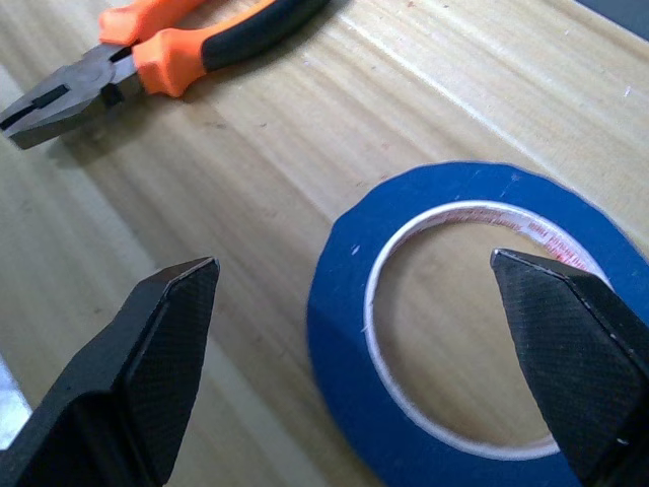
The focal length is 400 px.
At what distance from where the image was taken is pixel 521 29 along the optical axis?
200mm

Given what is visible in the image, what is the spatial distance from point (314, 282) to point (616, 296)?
83 mm

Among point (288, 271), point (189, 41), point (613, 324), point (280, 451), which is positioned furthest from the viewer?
point (189, 41)

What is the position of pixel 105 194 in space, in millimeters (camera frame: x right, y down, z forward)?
(-83, -18, 152)

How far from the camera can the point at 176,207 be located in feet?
0.493

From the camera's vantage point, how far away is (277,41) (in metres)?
0.182

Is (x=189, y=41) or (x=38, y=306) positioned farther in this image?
(x=189, y=41)

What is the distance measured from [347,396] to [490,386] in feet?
0.149

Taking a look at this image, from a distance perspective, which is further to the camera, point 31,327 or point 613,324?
point 31,327

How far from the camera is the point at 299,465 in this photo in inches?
4.43

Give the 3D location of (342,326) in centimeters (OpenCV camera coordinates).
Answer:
(0.7, 2.7, 12.7)

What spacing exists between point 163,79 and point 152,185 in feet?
0.146

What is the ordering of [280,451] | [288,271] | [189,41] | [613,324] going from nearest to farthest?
[613,324], [280,451], [288,271], [189,41]

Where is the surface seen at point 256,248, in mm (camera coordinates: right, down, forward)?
(-24, 3, 143)

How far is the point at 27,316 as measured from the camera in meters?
0.131

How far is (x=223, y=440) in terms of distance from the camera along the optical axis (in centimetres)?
11.5

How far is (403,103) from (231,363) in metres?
0.129

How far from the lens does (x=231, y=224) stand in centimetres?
14.7

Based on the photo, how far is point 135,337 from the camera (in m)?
0.063

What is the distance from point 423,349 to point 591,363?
2.52 inches

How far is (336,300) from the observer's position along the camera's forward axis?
0.131 m

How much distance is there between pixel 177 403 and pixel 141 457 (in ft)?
0.038

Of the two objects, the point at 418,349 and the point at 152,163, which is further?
the point at 152,163
